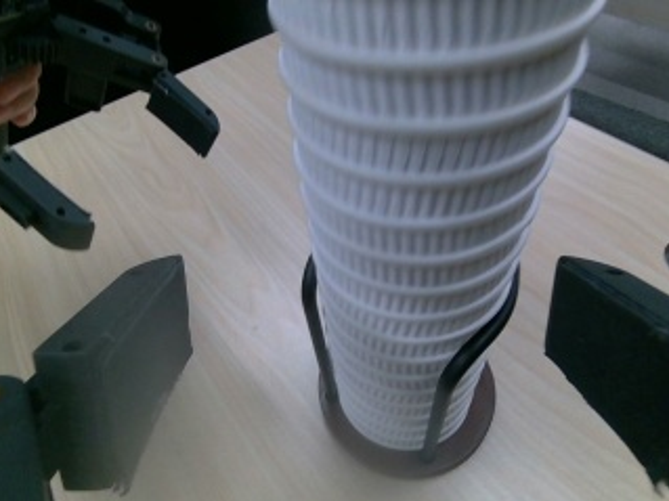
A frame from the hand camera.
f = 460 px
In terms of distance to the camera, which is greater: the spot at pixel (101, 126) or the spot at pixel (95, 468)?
The spot at pixel (101, 126).
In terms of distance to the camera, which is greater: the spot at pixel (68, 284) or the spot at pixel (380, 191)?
The spot at pixel (68, 284).
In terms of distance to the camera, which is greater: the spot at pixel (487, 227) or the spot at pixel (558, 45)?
The spot at pixel (487, 227).
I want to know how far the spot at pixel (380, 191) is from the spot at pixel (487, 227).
3.3cm.
